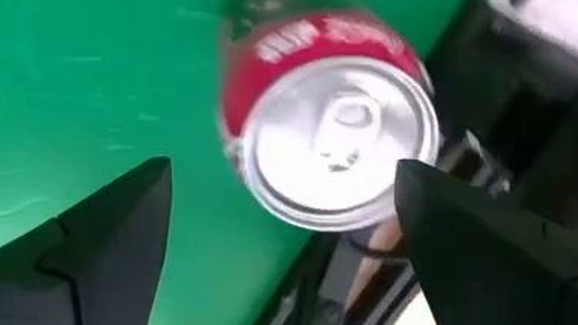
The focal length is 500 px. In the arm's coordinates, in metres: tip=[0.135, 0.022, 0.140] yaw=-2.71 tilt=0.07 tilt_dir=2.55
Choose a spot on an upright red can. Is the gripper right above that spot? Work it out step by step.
Upright red can: at (334, 140)
Spot straight below the gripper: (280, 148)
Offset right in the image ≈ 0.013 m
Offset up in the image ≈ 0.002 m
Image right, in the arm's axes = (cos(yaw), sin(yaw)) = (cos(-2.71), sin(-2.71)) = (-0.908, -0.418)
Image up, in the arm's axes = (-sin(yaw), cos(yaw)) = (0.418, -0.908)
Move = offset right × image right + offset up × image up = 0.013 × (-0.908, -0.418) + 0.002 × (0.418, -0.908) = (-0.011, -0.007) m
New position = tip + move = (0.135, 0.022) + (-0.011, -0.007) = (0.124, 0.015) m
Length of the move = √((-0.011)² + (-0.007)²) = 0.013 m
Lined up (within 0.02 m)? 0.013 < 0.02, so yes
